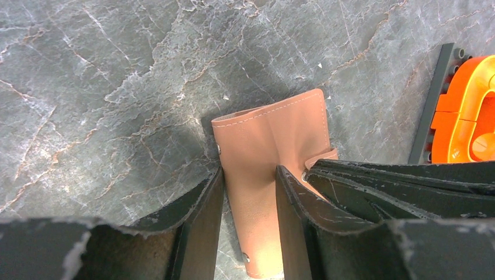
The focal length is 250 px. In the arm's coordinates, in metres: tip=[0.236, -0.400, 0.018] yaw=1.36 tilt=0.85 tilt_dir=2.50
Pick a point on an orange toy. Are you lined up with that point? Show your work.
Orange toy: pixel (463, 123)
Going straight down, the gripper lands at: (248, 172)
Error right in the image: about 0.198 m
Error up in the image: about 0.023 m
Image right, in the arm's axes = (cos(yaw), sin(yaw)) = (cos(1.36), sin(1.36)) = (0.209, 0.978)
Image up, in the arm's axes = (-sin(yaw), cos(yaw)) = (-0.978, 0.209)
Move = error right * image right + error up * image up = 0.198 * (0.209, 0.978) + 0.023 * (-0.978, 0.209) = (0.019, 0.198) m
New position = tip + move = (0.236, -0.400) + (0.019, 0.198) = (0.255, -0.202) m
Distance to move = sqrt(0.019^2 + 0.198^2) = 0.199 m
Lined up (within 0.02 m)? 0.199 >= 0.02, so no
